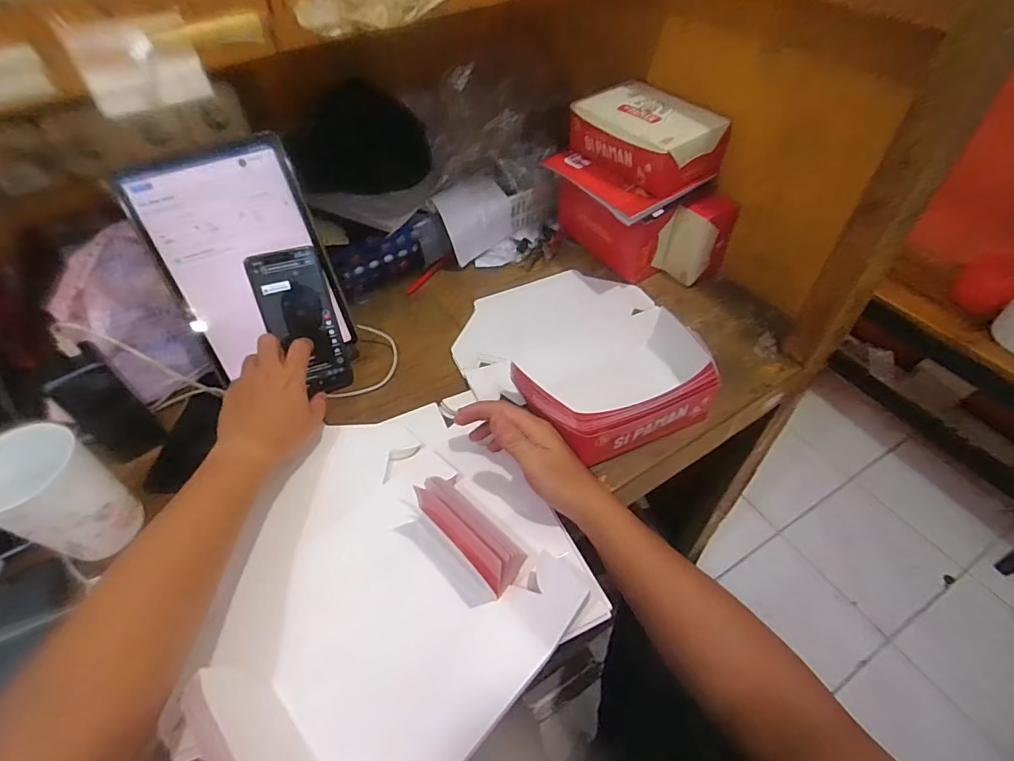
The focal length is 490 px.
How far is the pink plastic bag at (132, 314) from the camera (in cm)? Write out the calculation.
Opposite edges: (78, 246), (167, 399)
Actual size ~ 19.7 cm
Size in pixels = sqrt((167 - 78)**2 + (399 - 246)**2) = 177 px
Distance from the camera = focal length * actual size / size in pixels = 490 * 19.7 / 177 = 54.5 cm
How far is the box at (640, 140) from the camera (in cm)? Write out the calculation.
Opposite edges: (570, 105), (718, 169)
Actual size ~ 21.5 cm
Size in pixels = sqrt((718 - 570)**2 + (169 - 105)**2) = 161 px
Distance from the camera = focal length * actual size / size in pixels = 490 * 21.5 / 161 = 65.4 cm
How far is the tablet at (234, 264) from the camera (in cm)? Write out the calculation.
Opposite edges: (216, 148), (316, 393)
Actual size ~ 30.2 cm
Size in pixels = sqrt((316 - 216)**2 + (393 - 148)**2) = 265 px
Distance from the camera = focal length * actual size / size in pixels = 490 * 30.2 / 265 = 55.8 cm
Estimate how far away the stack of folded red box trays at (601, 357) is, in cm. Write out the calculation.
Opposite edges: (482, 298), (693, 424)
Actual size ~ 30.2 cm
Size in pixels = sqrt((693 - 482)**2 + (424 - 298)**2) = 246 px
Distance from the camera = focal length * actual size / size in pixels = 490 * 30.2 / 246 = 60.2 cm
